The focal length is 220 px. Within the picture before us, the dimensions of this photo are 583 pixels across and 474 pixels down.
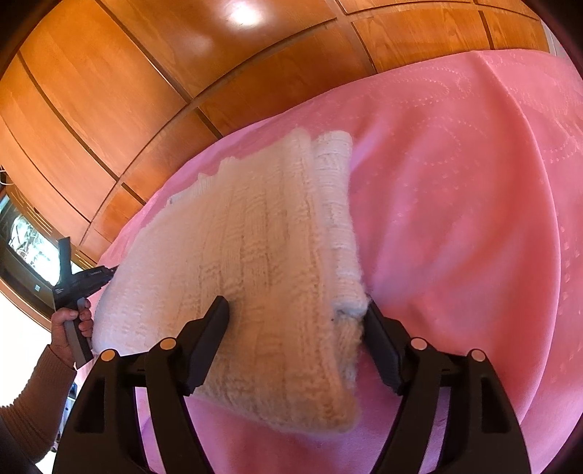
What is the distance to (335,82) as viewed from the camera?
0.387m

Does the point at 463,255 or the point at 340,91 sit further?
the point at 340,91

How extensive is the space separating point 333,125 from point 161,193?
0.486 metres

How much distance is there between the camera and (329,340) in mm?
87

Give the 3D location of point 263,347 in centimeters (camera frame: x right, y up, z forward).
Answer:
(-1.3, -5.1, 9.9)

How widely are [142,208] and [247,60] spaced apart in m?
0.545

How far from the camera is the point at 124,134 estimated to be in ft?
1.463

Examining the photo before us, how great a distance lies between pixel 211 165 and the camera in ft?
1.404

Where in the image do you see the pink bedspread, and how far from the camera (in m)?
(474, 219), 0.109 m

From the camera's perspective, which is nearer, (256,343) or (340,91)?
(256,343)

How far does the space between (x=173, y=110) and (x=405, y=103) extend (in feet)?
1.637

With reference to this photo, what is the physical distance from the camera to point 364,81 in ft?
1.011

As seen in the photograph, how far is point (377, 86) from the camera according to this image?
0.276m

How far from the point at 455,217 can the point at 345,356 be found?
0.110 m

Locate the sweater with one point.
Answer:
[255, 237]

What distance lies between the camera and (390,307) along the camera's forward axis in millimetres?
112

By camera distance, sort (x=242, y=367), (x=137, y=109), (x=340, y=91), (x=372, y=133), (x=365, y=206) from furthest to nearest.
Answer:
(x=137, y=109) → (x=340, y=91) → (x=372, y=133) → (x=365, y=206) → (x=242, y=367)

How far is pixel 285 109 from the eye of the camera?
0.440 metres

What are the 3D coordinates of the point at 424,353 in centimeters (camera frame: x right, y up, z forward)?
(4.8, -4.0, 6.3)
